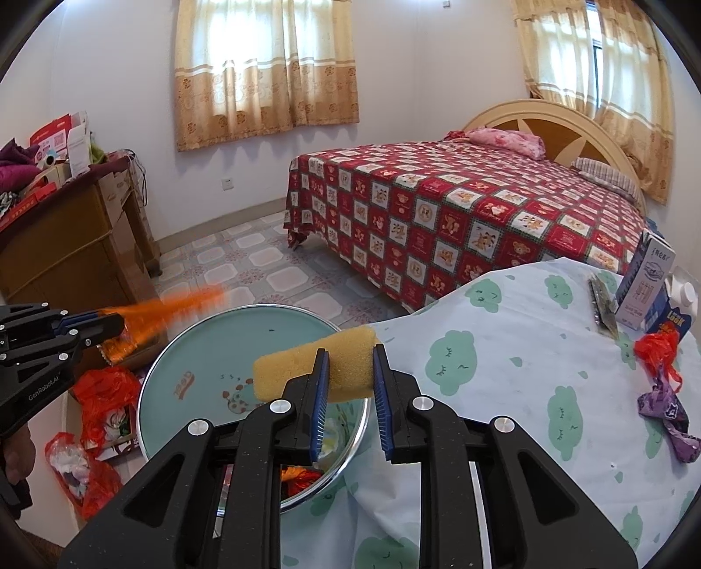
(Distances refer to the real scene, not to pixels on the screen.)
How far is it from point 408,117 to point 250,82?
1722 millimetres

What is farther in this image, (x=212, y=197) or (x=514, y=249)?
(x=212, y=197)

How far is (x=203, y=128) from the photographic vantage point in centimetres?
143.3

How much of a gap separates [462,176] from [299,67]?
1699 millimetres

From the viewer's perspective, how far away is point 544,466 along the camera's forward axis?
0.142ft

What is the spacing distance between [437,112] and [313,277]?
241.9cm

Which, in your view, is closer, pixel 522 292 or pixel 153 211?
pixel 522 292

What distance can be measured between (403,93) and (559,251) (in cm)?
266.1

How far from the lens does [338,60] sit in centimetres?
169.4

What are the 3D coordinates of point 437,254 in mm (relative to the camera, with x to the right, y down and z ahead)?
(260, -95, 747)

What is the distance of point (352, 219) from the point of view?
3.386ft

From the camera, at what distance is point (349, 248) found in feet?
3.722

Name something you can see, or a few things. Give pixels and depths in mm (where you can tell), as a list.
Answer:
- red scrap (657, 346)
- wooden cabinet (57, 254)
- basin (202, 350): 277 mm
- purple scrap (666, 416)
- wrapper (175, 309)
- bed (460, 210): 618 mm

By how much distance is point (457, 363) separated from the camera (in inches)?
8.11

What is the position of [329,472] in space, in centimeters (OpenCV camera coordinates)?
(-1.1, 12.3, 14.9)

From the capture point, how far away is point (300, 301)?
48.90 inches

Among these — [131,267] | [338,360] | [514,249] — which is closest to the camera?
[338,360]

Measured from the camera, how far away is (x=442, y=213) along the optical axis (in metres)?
0.670
